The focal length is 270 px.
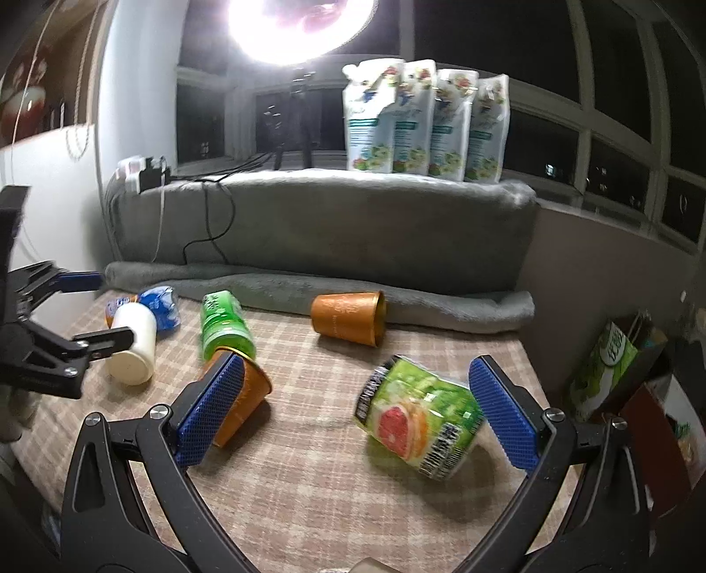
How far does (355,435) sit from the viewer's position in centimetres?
22.7

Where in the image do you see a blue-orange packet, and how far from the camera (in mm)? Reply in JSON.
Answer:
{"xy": [149, 304], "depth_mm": 306}

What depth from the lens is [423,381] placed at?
19.2 centimetres

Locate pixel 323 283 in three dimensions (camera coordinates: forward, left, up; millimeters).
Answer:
(387, 45, -6)

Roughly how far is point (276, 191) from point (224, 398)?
0.33 m

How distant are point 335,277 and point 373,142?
23.6 centimetres

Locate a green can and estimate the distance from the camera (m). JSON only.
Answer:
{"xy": [224, 325], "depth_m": 0.271}

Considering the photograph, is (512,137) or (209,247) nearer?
(209,247)

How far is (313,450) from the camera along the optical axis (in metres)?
0.21

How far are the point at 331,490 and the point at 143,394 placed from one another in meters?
0.25

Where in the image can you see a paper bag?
(613,365)

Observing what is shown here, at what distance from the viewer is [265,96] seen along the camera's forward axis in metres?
0.95

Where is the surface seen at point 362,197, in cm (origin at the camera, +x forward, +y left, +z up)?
(35.6, -1.0, 11.1)

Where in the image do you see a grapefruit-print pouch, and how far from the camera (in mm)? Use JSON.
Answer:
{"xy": [418, 423], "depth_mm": 167}

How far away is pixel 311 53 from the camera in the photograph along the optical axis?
33.9 centimetres

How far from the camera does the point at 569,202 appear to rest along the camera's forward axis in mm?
948

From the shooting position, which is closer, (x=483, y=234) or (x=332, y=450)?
(x=332, y=450)

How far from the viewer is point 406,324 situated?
1.248 feet

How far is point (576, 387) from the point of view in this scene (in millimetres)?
444

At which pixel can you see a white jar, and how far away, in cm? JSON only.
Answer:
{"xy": [143, 330], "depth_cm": 26.2}

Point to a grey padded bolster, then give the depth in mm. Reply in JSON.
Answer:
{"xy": [353, 229], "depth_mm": 378}

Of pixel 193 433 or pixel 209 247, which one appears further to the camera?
pixel 209 247

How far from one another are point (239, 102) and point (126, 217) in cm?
81.1
